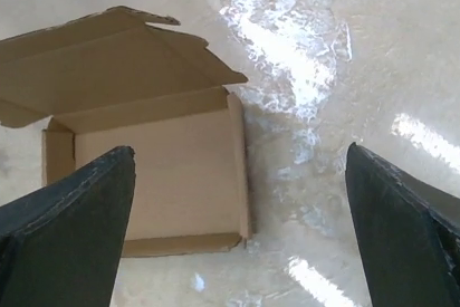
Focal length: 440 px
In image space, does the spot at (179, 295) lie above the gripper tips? no
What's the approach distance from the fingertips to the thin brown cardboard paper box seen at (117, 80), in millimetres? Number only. 74
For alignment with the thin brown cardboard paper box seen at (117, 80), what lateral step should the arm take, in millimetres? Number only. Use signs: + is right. -64
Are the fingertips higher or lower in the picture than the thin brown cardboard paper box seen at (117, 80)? lower
